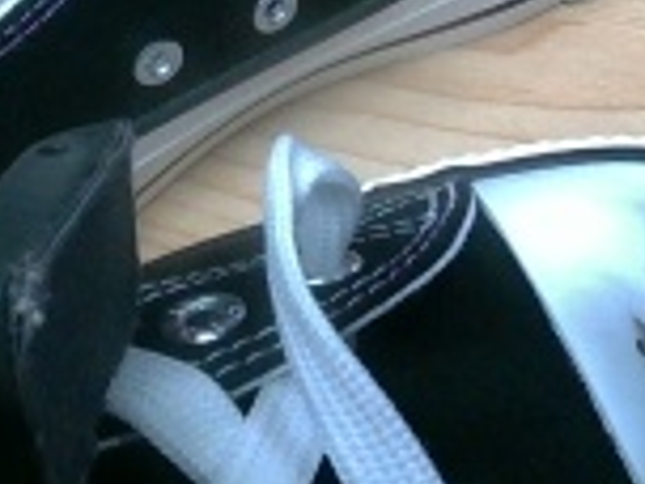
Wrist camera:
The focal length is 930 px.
Of the point at 265,57 and the point at 116,273, the more distant from the viewpoint is the point at 265,57.
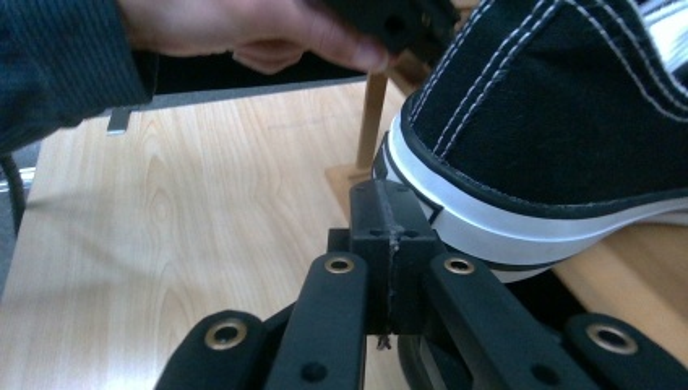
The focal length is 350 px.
Of the point at 305,93 and the point at 310,228, the more distant from the viewpoint is the point at 305,93.
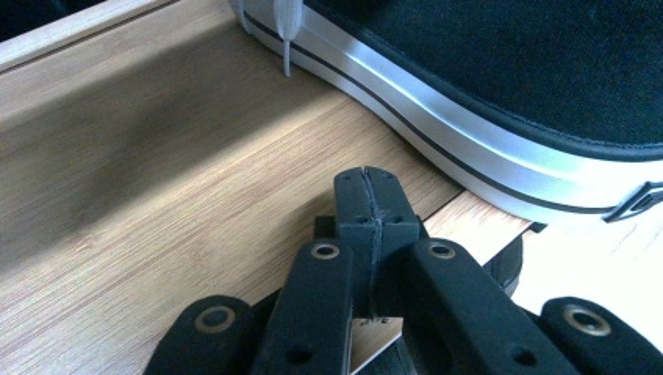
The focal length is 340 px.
Of the point at 33,152 and the point at 111,336, the more distant from the viewpoint is the point at 33,152.
